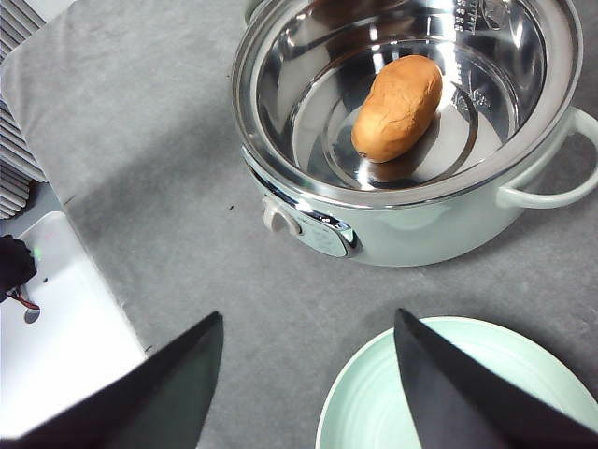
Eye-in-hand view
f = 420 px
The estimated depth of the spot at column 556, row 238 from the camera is 352 millimetres.
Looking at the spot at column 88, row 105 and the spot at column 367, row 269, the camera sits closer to the spot at column 367, row 269.
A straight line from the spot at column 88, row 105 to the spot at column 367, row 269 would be 435 millimetres long.
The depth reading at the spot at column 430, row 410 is 96 millimetres.
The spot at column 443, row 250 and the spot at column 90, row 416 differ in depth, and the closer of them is the spot at column 90, row 416.
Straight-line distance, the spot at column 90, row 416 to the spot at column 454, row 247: 282 millimetres.
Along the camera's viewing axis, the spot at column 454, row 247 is 313 millimetres out.
